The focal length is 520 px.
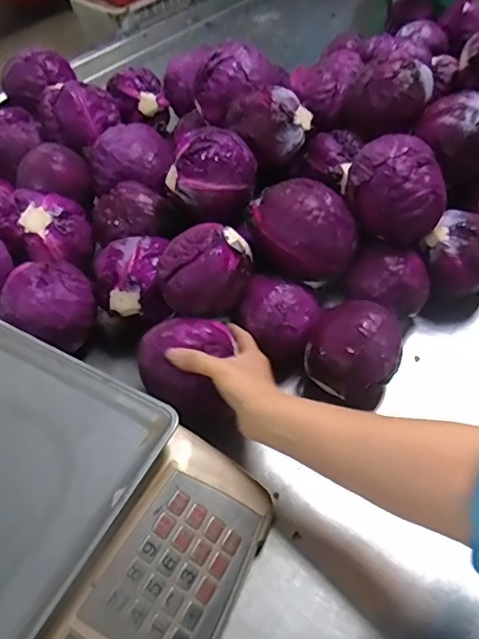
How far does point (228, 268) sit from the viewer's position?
0.52m

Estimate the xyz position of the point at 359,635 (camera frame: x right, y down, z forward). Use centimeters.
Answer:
(10.0, 26.3, 43.5)

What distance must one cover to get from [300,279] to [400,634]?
342 millimetres

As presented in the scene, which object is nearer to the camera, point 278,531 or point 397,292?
point 278,531

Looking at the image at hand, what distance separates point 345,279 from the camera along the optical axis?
0.60 metres

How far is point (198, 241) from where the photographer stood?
1.704 ft

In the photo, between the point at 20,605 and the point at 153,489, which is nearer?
the point at 20,605

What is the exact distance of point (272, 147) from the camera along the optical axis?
0.61 meters

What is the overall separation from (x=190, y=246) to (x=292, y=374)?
20.0cm

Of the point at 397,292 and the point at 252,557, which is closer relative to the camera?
the point at 252,557

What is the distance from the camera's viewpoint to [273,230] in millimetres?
550

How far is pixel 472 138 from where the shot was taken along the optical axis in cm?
57.6

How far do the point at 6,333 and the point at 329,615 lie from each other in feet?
1.30

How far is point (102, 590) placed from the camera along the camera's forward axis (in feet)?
1.33

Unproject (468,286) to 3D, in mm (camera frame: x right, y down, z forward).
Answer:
(271, -39, 605)

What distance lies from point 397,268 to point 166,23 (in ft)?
2.79

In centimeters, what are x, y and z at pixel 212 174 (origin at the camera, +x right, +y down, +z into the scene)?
(-2.9, -15.9, 56.3)

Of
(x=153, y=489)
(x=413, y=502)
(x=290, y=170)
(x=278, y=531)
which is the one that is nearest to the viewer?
(x=413, y=502)

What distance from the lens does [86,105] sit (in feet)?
2.40

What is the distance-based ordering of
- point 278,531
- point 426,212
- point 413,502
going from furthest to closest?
point 426,212
point 278,531
point 413,502

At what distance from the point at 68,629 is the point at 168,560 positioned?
0.09 m

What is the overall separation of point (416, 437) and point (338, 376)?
5.75 inches

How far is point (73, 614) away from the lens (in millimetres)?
394
